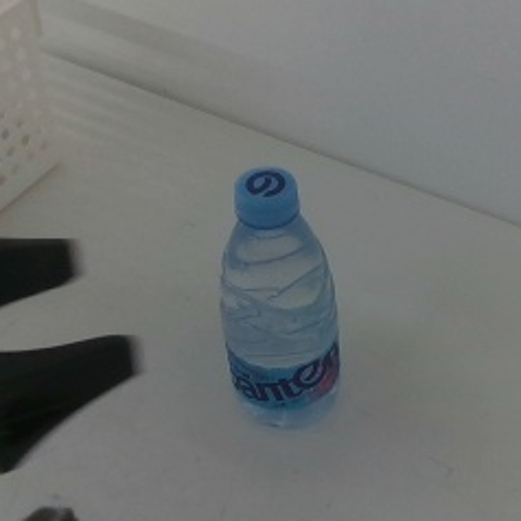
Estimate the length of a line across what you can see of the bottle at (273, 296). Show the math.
True size: about 6.0 cm
Edges: (223, 300), (334, 293)
Size in pixels = sqrt((334 - 223)^2 + (300 - 293)^2) = 111 px
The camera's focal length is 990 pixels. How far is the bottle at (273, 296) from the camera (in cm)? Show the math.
Depth = focal length * true size / size in pixels = 990 * 6.0 / 111 = 53.5 cm
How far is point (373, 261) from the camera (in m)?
0.693
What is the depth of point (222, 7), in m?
0.753
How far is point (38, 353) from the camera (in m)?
0.401
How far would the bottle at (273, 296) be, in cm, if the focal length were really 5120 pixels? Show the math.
Depth = focal length * true size / size in pixels = 5120 * 6.0 / 111 = 276.8 cm
